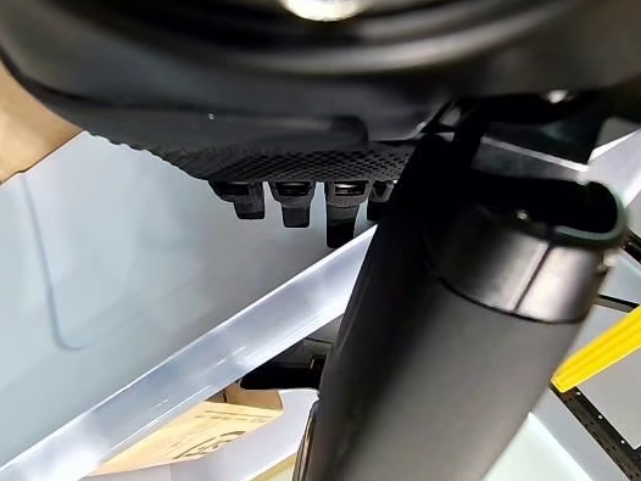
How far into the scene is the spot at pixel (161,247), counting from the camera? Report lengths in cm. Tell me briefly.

Measured from the camera, the spot at pixel (161,247) is 21.7cm away.

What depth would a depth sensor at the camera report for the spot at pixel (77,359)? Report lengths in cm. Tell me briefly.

The depth of the spot at pixel (77,359) is 19.4cm.

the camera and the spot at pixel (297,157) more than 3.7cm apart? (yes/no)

yes

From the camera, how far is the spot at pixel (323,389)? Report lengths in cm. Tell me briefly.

The estimated depth of the spot at pixel (323,389) from the camera is 8.2cm.

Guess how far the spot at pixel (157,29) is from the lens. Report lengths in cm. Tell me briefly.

The spot at pixel (157,29) has a depth from the camera of 4.8cm.

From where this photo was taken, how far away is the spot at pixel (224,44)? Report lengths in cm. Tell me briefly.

From where the picture was taken, the spot at pixel (224,44) is about 4.9cm away.

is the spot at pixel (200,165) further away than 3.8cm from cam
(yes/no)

yes

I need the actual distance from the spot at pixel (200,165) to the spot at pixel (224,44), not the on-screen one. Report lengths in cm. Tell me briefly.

As the crow flies, the spot at pixel (200,165) to the spot at pixel (224,44) is 3.9cm.

